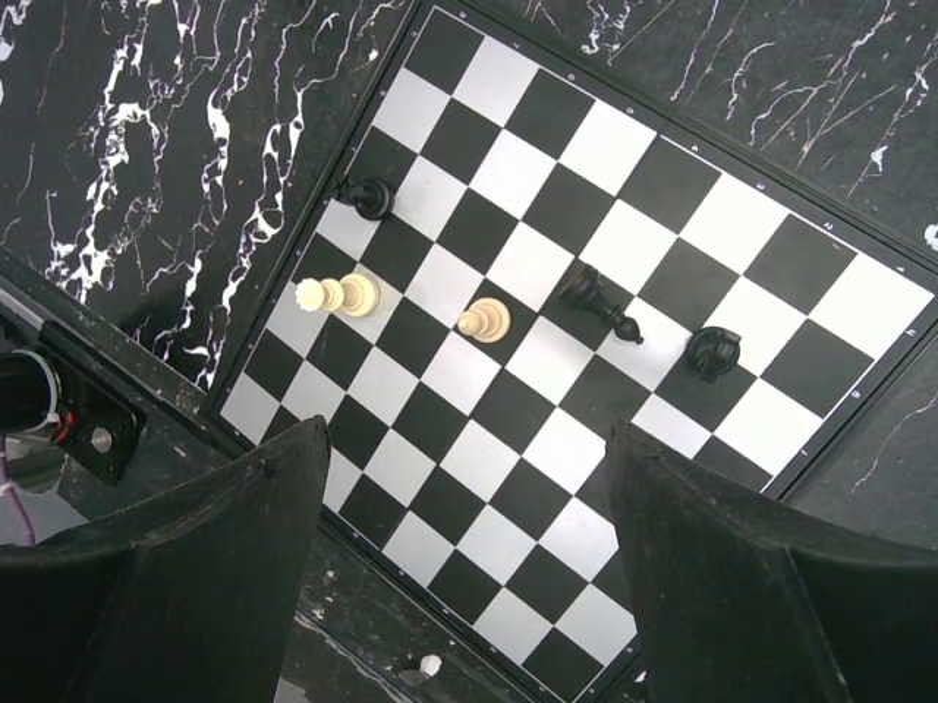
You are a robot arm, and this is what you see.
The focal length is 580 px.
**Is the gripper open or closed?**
The gripper is open.

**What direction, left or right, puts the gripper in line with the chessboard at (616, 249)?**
Right

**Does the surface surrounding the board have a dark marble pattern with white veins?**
Yes, the surrounding surface is dark with white marble veining.

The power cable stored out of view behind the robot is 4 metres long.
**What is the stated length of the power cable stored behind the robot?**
The power cable is stated to be 4 metres long.

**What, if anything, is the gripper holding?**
The gripper is not holding anything.

